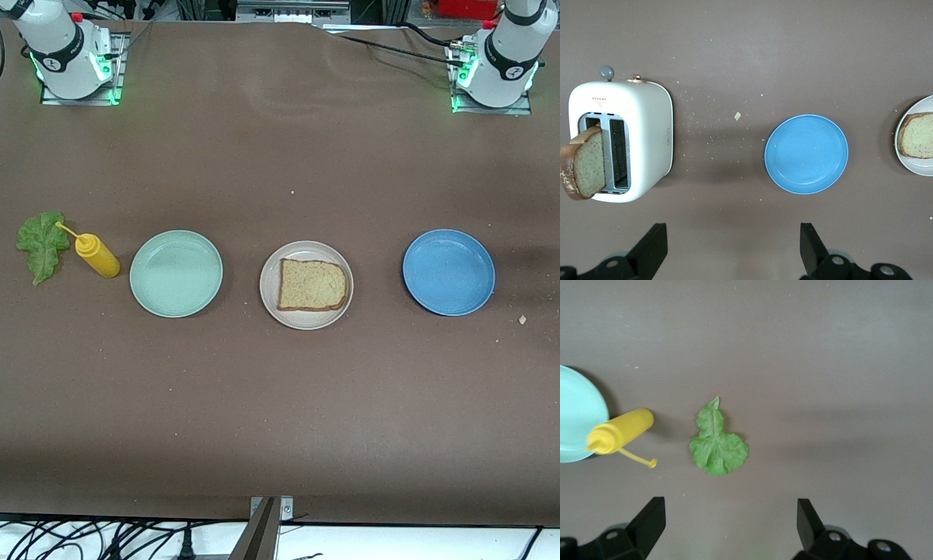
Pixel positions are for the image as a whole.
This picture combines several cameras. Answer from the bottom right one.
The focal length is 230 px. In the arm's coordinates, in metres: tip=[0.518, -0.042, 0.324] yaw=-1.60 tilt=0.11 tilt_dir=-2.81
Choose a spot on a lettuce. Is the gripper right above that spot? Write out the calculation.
Lettuce: pixel (718, 446)
Going straight down, the gripper lands at: (734, 415)
Error right in the image ≈ -0.036 m
Error up in the image ≈ -0.064 m
Image right, in the arm's axes = (cos(yaw), sin(yaw)) = (cos(-1.60), sin(-1.60)) = (-0.029, -1.000)
Image up, in the arm's axes = (-sin(yaw), cos(yaw)) = (1.000, -0.029)
Move = error right × image right + error up × image up = -0.036 × (-0.029, -1.000) + (-0.064) × (1.000, -0.029) = (-0.063, 0.038) m
Target = tip + move = (0.518, -0.042) + (-0.063, 0.038) = (0.455, -0.004) m
Distance to move = √((-0.063)² + 0.038²) = 0.074 m
Lined up (within 0.02 m)? 0.074 ≥ 0.02, so no
